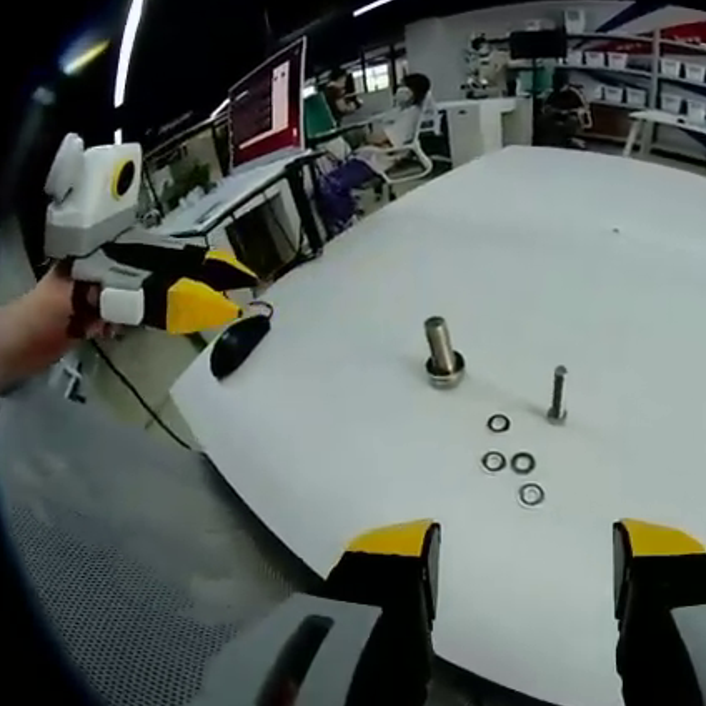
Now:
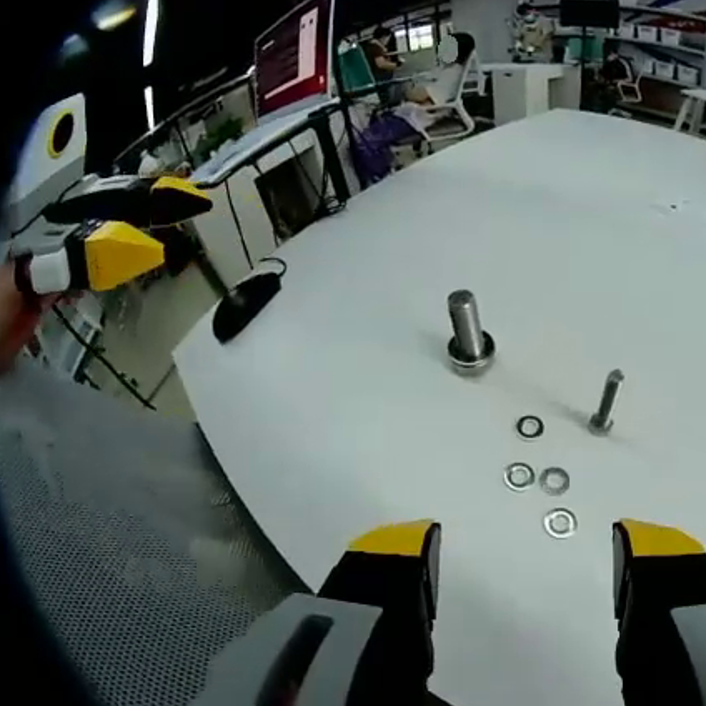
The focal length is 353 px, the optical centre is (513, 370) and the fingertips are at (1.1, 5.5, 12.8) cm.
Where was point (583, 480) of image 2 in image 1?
[548, 461]
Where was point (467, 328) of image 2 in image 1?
[441, 348]
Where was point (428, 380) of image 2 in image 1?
[408, 396]
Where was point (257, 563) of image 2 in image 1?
[262, 565]
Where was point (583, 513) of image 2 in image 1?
[548, 487]
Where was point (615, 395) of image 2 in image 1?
[563, 387]
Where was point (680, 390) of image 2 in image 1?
[627, 383]
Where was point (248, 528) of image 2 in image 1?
[255, 536]
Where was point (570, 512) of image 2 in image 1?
[538, 486]
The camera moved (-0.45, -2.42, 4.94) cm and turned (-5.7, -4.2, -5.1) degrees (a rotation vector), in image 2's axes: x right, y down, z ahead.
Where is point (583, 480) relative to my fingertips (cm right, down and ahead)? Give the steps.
In image 1: (548, 461)
Lens distortion: small
Corrected for the turn = (548, 461) rotated by (5.7, 4.2, 5.1) degrees = (567, 429)
Shift in y = 429 - 480 = -51 px
Pixels from centre = 429 - 370 = 59 px
Depth = (focal length × move down - pixels from centre × move ahead) / shift = (353 × (-2.42) - 59 × 4.94) / (-51) = (-854.26 - 291.46) / (-51) = -1145.72 / (-51) = 22.5 cm
Right of the camera ≈ 4.7 cm
Down from the camera ≈ 7.3 cm
Offset = (right, down, depth) - fingertips = (4.7, 7.3, 22.5) - (1.1, 5.5, 12.8) = (3.6, 1.8, 9.7) cm
Between the fingers? no
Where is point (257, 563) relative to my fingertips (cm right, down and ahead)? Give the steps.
In image 1: (262, 565)
Lens distortion: too large to triangulate
Depth ≈ 19.4 cm
Right of the camera ≈ -20.5 cm
Down from the camera ≈ 15.5 cm
Offset = (right, down, depth) - fingertips = (-20.5, 15.5, 19.4) - (1.1, 5.5, 12.8) = (-21.6, 10.0, 6.6) cm
Between the fingers? no
